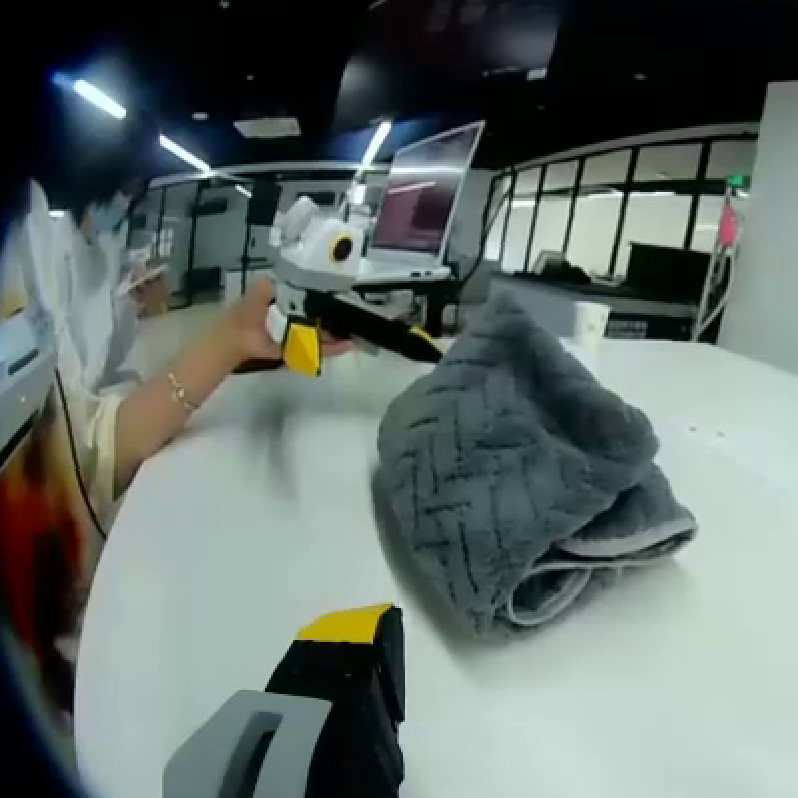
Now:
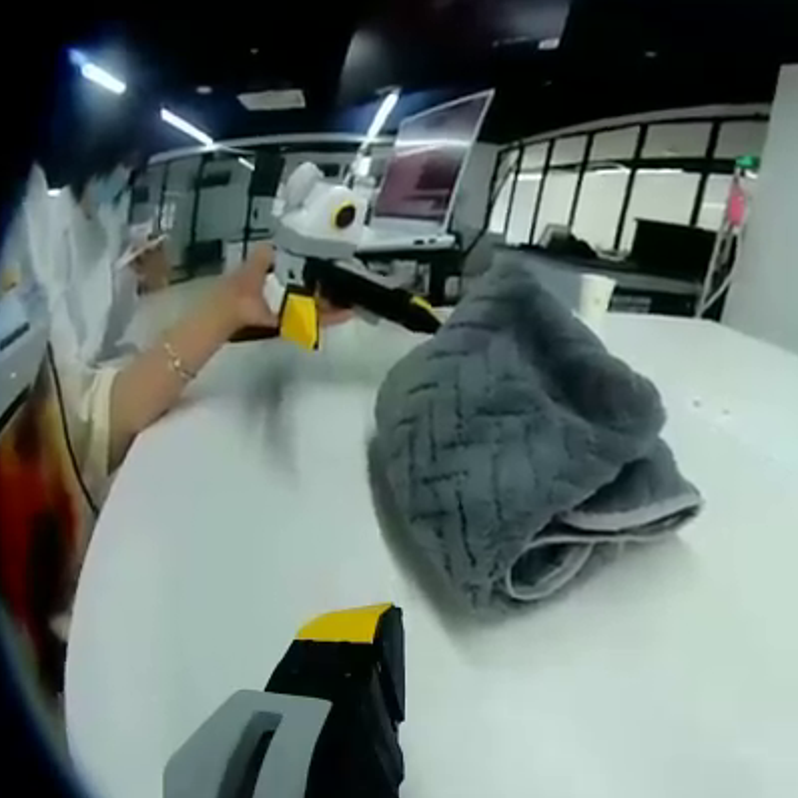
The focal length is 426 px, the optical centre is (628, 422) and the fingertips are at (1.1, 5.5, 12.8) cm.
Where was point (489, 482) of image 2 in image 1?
[489, 513]
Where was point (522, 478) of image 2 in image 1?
[520, 509]
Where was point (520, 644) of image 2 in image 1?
[522, 666]
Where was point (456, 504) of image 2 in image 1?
[458, 535]
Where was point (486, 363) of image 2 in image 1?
[484, 398]
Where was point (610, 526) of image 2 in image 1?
[608, 552]
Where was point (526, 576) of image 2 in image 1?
[528, 601]
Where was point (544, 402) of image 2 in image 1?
[540, 434]
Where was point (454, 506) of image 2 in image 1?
[456, 536]
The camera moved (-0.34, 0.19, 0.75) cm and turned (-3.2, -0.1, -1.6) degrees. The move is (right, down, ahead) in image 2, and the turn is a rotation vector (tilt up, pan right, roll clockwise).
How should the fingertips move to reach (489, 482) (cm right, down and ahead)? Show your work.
Same point in image 1: (489, 513)
Lens distortion: small
Without the rotation = (489, 513) rotated by (3.2, 0.1, 1.6) degrees = (489, 485)
Shift in y = 485 - 482 = 3 px, too small to triangulate
Estimated depth ~ 16.5 cm
Right of the camera ~ -5.6 cm
Down from the camera ~ 2.4 cm
From the fingertips = (right, down, depth) - fingertips = (-5.6, 2.4, 16.5) - (1.1, 5.5, 12.8) = (-6.7, -3.1, 3.7) cm
If I closed now, would that point be between the fingertips? no
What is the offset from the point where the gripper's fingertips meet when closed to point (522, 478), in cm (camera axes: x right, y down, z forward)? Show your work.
Same point in image 1: (520, 509)
Lens distortion: small
Without the rotation = (520, 509) rotated by (3.2, 0.1, 1.6) degrees = (520, 481)
Shift in y = 481 - 478 = 3 px, too small to triangulate
Estimated depth ~ 16.6 cm
Right of the camera ~ -4.3 cm
Down from the camera ~ 2.2 cm
From the fingertips = (right, down, depth) - fingertips = (-4.3, 2.2, 16.6) - (1.1, 5.5, 12.8) = (-5.4, -3.3, 3.8) cm
If I closed now, would that point be between the fingertips? no
